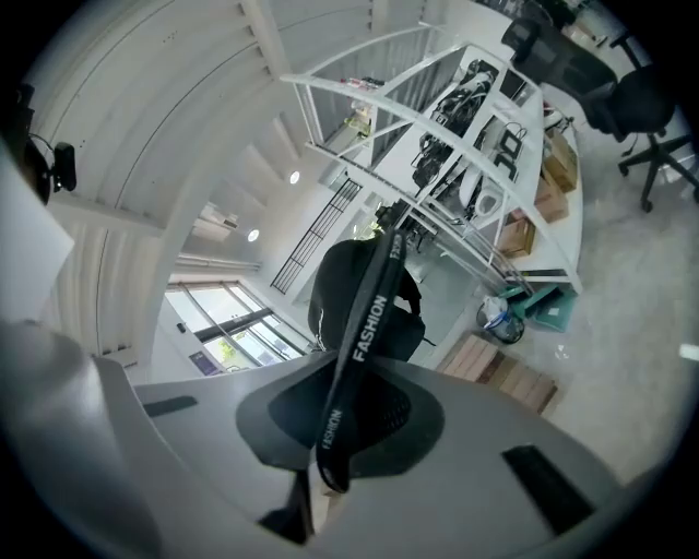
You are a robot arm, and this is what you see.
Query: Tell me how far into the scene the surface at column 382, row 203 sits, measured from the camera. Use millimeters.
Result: Roughly 6997 millimeters.
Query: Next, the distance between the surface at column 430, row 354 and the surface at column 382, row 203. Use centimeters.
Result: Roughly 711.3 centimeters.
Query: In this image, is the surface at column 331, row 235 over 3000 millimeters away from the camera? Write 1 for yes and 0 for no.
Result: 1
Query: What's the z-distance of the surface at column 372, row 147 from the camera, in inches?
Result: Roughly 32.8 inches.
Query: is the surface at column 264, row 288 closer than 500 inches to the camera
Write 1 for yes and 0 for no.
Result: 1
